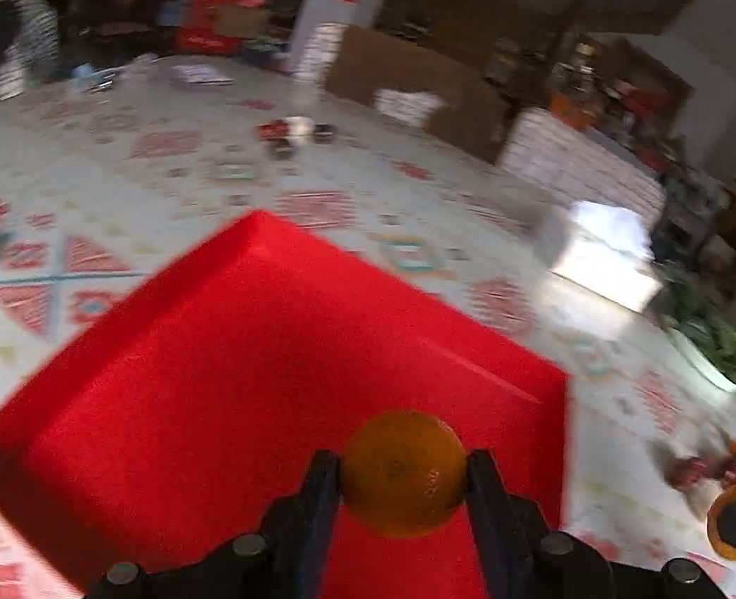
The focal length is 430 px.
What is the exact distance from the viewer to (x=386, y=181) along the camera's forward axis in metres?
0.468

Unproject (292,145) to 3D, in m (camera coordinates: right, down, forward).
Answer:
(-0.080, -0.161, 0.429)

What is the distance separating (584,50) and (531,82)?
495 mm

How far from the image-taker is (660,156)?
88.66 inches

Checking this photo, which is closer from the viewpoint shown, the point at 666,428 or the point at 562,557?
the point at 562,557

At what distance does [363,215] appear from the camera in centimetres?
38.6

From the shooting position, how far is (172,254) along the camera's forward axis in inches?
10.44

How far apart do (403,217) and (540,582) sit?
371 mm

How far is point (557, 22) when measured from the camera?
305.0 centimetres

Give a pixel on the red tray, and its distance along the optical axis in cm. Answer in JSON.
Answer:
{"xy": [181, 395], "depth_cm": 18.7}

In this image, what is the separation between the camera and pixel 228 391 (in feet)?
0.650

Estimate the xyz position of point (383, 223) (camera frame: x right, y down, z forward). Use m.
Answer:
(0.013, -0.068, 0.386)

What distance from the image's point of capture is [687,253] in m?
3.048

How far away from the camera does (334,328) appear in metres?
0.257

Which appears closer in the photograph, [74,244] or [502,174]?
[74,244]

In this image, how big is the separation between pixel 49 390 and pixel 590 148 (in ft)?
3.273

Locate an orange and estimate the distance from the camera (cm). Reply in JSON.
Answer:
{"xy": [404, 473], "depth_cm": 10.1}

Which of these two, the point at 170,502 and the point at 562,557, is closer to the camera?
the point at 562,557

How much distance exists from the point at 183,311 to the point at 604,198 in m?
0.930
